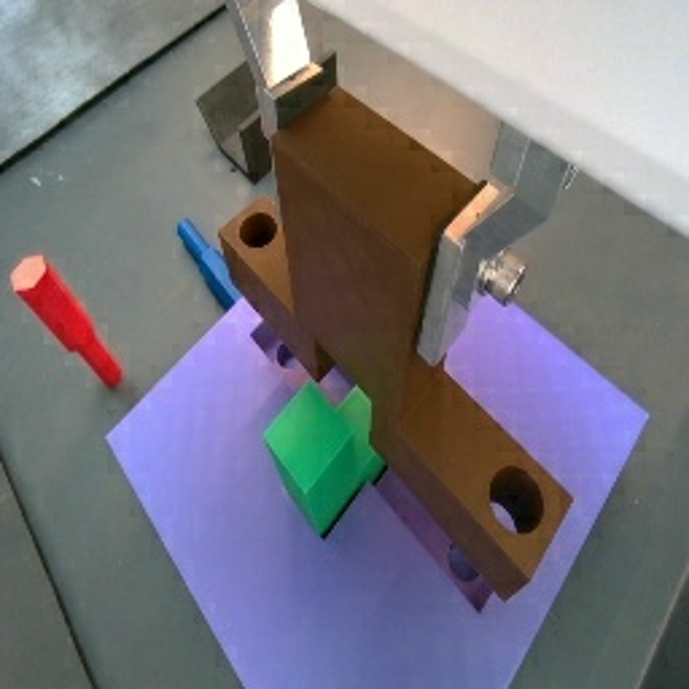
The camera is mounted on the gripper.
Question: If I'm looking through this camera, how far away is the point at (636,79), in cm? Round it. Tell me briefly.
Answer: The camera sees the point at (636,79) at a depth of 5 cm.

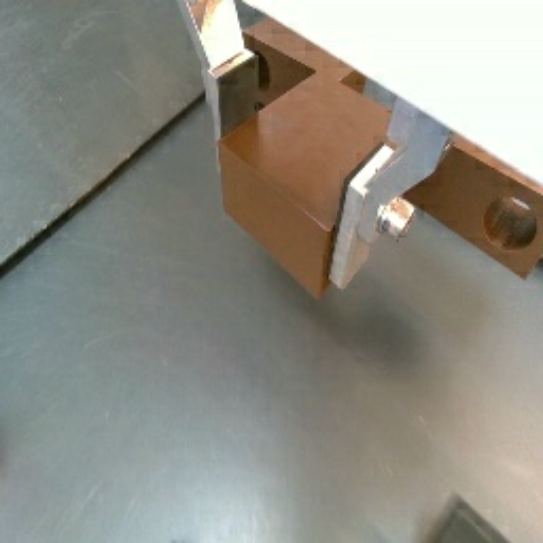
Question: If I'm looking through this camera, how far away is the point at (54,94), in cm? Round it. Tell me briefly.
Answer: The camera sees the point at (54,94) at a depth of 24 cm.

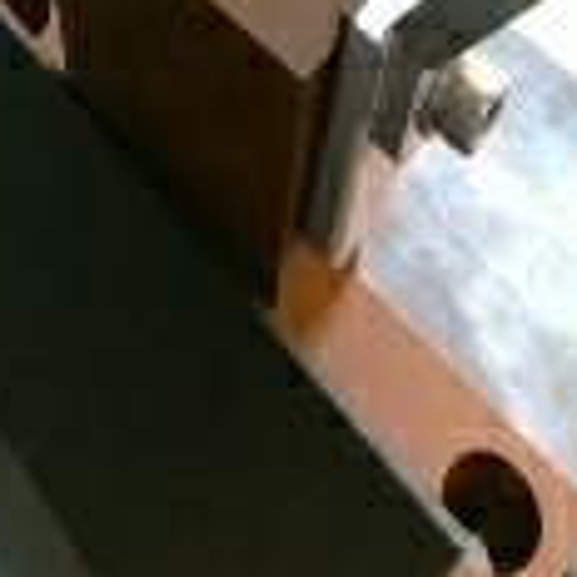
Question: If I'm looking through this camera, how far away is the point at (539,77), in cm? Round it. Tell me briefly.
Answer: The camera sees the point at (539,77) at a depth of 45 cm.

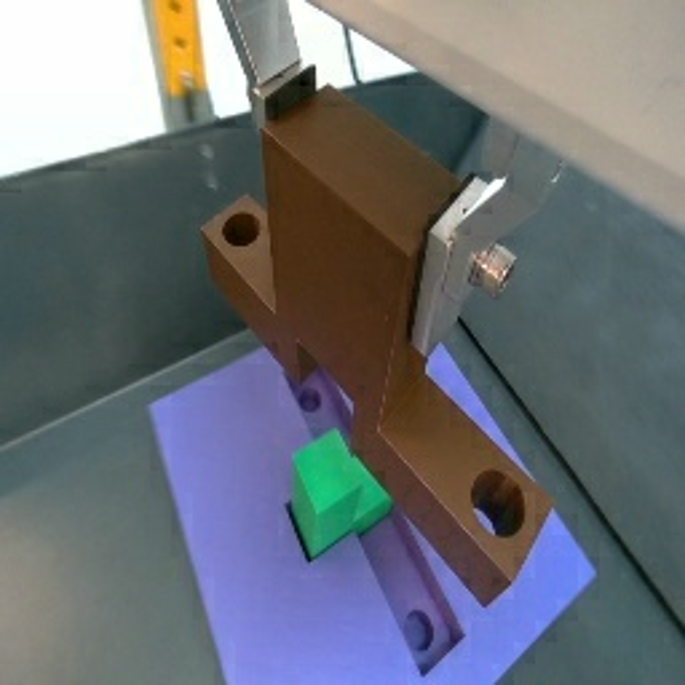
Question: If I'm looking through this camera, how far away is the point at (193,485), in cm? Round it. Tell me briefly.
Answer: The camera sees the point at (193,485) at a depth of 28 cm.

